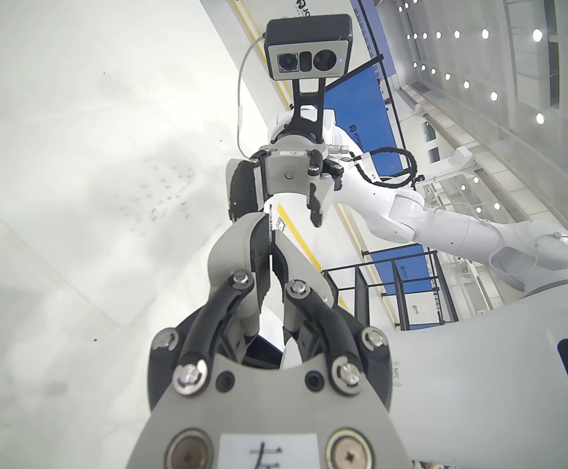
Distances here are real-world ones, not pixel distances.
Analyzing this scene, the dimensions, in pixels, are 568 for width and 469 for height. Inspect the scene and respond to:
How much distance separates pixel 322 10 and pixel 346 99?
0.895 m

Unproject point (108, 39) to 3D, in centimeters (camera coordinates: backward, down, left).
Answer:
(-24.9, -25.3, 21.8)

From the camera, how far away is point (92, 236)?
20.2 cm

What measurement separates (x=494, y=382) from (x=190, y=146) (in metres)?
0.562

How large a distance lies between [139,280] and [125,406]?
12.4cm

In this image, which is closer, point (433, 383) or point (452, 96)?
point (433, 383)

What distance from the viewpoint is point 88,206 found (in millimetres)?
204

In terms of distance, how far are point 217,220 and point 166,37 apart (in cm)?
32.2

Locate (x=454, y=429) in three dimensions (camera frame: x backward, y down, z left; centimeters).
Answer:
(-26.4, 27.2, -24.9)

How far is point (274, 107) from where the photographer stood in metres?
2.503

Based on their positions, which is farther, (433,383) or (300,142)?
(433,383)

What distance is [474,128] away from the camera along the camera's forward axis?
15.902ft

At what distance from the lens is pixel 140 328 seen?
8.81 inches

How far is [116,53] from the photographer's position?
0.255m

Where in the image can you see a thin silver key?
(270, 219)

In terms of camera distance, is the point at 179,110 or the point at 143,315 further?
the point at 179,110

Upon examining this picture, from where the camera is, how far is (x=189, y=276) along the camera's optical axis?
0.289 m

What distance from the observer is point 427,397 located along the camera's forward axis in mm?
303
